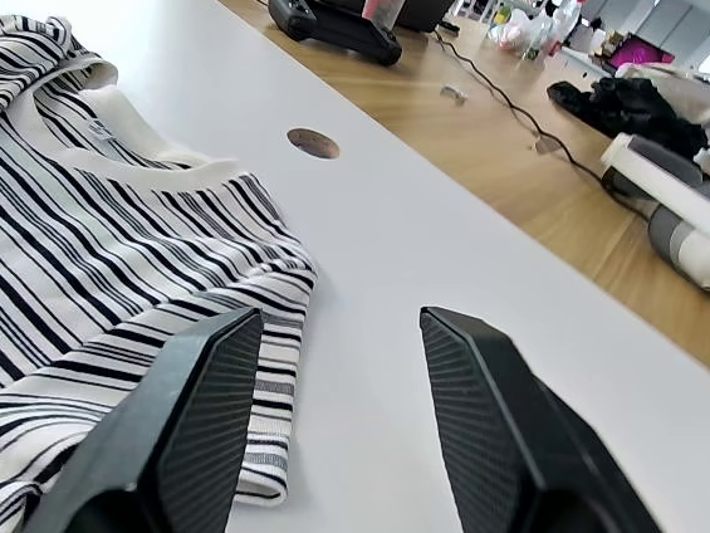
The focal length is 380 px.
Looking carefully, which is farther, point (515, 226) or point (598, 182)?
point (598, 182)

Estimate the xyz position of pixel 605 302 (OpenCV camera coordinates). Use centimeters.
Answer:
(22.4, 3.3, 34.5)

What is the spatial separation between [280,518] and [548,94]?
1136mm

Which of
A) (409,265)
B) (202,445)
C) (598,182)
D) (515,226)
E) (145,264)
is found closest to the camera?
(202,445)

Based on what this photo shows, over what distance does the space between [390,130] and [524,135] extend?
12.86 inches

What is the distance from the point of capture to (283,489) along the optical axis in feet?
0.452

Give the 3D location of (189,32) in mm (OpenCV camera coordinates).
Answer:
(-185, -260, 442)

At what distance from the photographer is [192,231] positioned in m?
0.218

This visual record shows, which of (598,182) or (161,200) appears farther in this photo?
(598,182)

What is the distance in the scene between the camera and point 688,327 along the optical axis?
0.390 m

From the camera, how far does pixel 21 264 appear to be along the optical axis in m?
0.168

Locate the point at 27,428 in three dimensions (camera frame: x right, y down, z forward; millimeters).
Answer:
(-106, 52, 117)

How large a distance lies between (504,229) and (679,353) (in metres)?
0.181

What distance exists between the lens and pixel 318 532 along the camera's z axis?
136 millimetres

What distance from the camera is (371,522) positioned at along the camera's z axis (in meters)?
0.145

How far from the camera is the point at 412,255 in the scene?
289 mm

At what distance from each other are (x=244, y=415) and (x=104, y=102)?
0.866 feet

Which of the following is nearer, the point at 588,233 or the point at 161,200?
the point at 161,200

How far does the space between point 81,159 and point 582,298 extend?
0.386 metres

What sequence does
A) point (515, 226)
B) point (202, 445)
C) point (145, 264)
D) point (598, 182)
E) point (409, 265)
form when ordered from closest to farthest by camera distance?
point (202, 445), point (145, 264), point (409, 265), point (515, 226), point (598, 182)

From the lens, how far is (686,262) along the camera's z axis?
1.455 feet

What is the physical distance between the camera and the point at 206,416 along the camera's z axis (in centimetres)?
6.6

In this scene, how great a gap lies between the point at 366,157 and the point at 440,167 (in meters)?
0.108
